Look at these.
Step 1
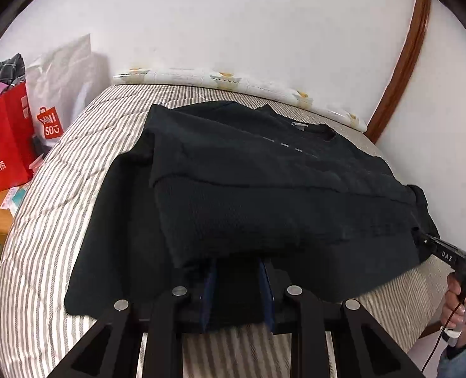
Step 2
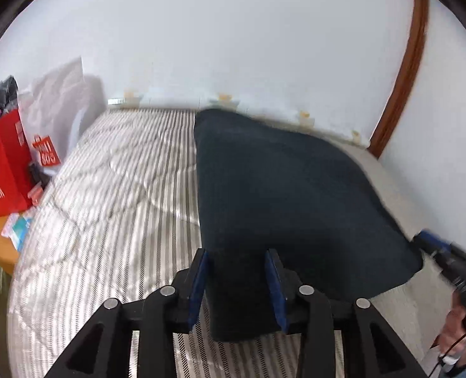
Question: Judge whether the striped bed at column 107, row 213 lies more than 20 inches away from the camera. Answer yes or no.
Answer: No.

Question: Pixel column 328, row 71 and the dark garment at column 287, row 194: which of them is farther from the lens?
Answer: pixel column 328, row 71

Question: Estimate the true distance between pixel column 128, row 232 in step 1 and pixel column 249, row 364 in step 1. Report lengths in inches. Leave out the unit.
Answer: 5.4

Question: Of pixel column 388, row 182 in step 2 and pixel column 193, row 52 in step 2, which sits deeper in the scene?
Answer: pixel column 388, row 182 in step 2

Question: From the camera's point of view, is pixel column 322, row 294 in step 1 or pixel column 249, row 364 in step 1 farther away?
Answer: pixel column 322, row 294 in step 1

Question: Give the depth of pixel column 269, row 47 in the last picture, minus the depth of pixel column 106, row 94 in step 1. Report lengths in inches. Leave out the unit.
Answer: 2.0

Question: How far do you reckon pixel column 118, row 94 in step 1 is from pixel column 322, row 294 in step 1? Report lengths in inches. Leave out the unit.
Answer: 19.8

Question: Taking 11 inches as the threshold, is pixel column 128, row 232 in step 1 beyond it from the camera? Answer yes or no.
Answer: No.

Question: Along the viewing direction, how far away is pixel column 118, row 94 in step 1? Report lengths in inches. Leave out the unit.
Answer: 13.7

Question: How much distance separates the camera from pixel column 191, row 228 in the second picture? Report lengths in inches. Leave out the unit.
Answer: 8.1

